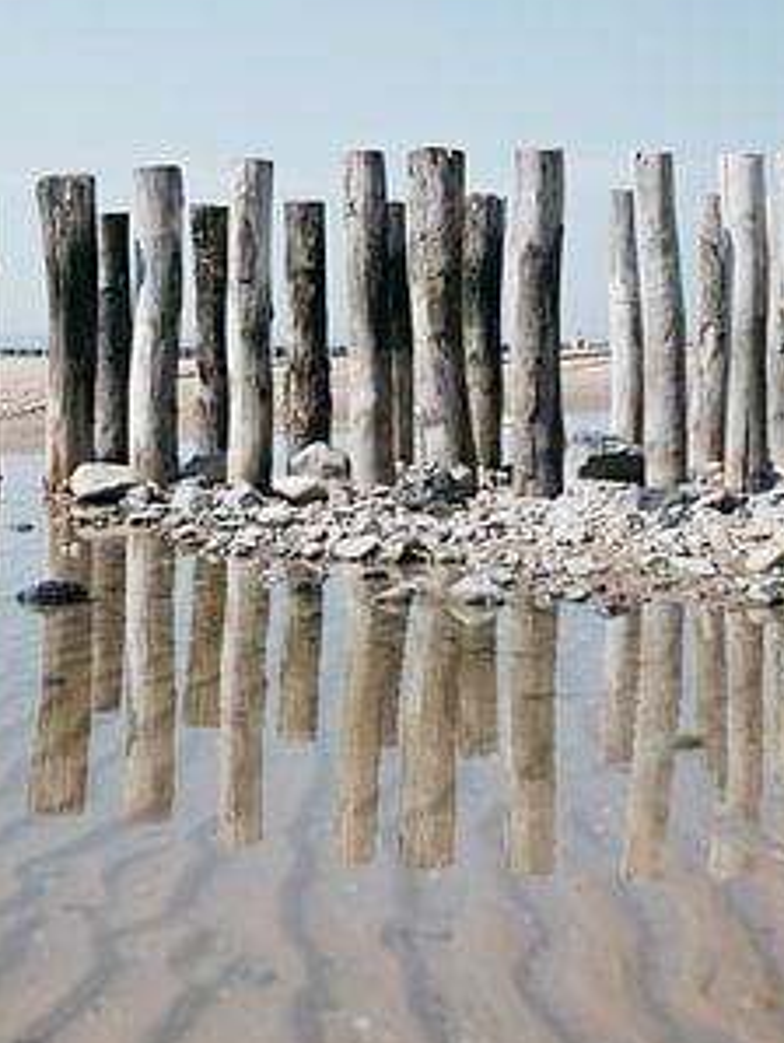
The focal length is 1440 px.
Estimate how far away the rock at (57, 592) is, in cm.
723.2
